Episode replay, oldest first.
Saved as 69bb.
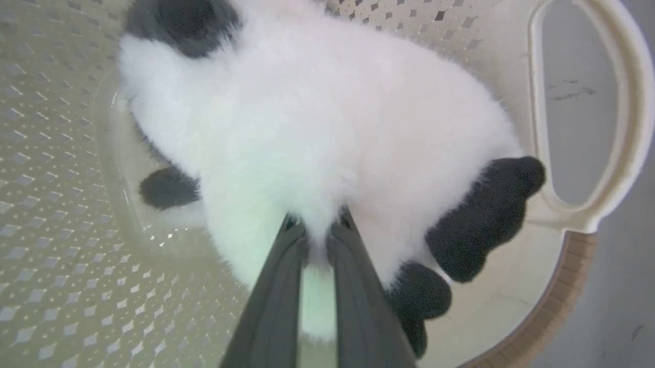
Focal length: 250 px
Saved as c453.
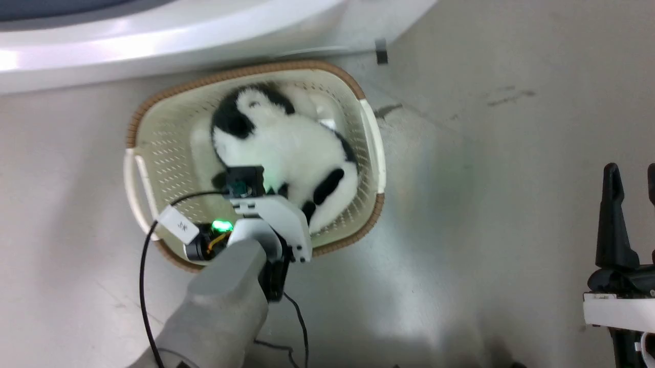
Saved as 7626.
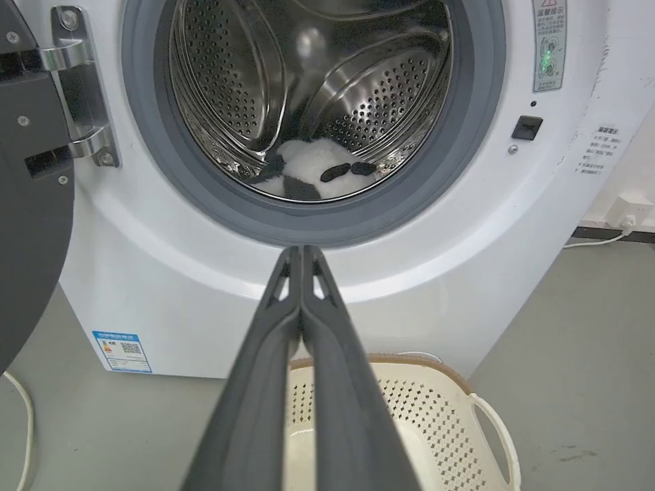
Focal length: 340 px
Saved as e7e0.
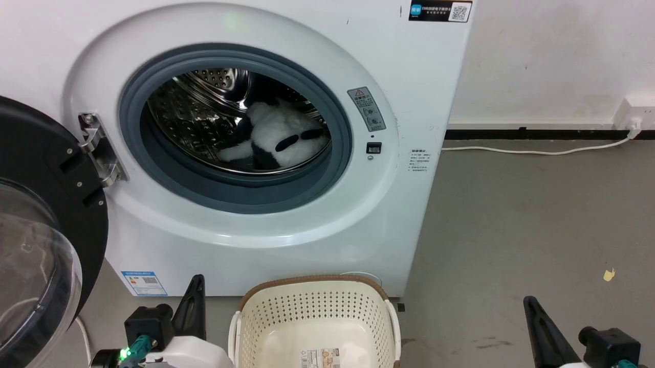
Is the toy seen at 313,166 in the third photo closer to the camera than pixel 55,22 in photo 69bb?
nope
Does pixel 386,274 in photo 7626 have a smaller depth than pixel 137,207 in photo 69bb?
nope
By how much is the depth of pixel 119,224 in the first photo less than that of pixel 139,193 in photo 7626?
6.3 inches
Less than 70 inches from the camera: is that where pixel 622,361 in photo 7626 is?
yep
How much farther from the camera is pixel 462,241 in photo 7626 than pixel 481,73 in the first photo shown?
9.7 inches
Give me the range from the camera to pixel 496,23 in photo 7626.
10.3 inches
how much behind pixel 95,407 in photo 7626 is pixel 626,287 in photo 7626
15.9 inches
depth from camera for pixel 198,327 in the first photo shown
5.9 inches
